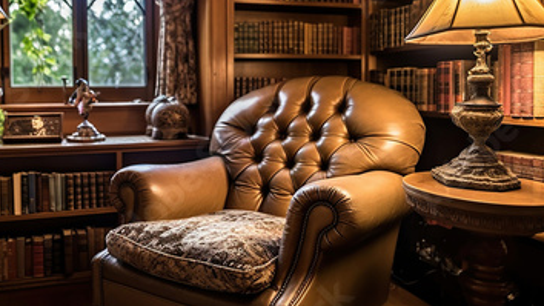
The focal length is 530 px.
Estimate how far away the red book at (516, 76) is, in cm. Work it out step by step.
Edge pixels: (518, 43), (518, 116)
Real size ≈ 26.4 cm
Size in the image = 116 - 43 = 73 px
Distance from the camera = focal length · real size / size in the image = 530 · 26.4 / 73 = 191.7 cm
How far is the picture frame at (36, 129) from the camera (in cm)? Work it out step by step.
Edge pixels: (4, 127), (63, 127)
Real size ≈ 29.0 cm
Size in the image = 63 - 4 = 59 px
Distance from the camera = focal length · real size / size in the image = 530 · 29.0 / 59 = 260.5 cm
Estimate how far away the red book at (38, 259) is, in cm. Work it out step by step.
Edge pixels: (38, 235), (39, 277)
Real size ≈ 20.2 cm
Size in the image = √((39 - 38)² + (277 - 235)²) = 42 px
Distance from the camera = focal length · real size / size in the image = 530 · 20.2 / 42 = 254.9 cm
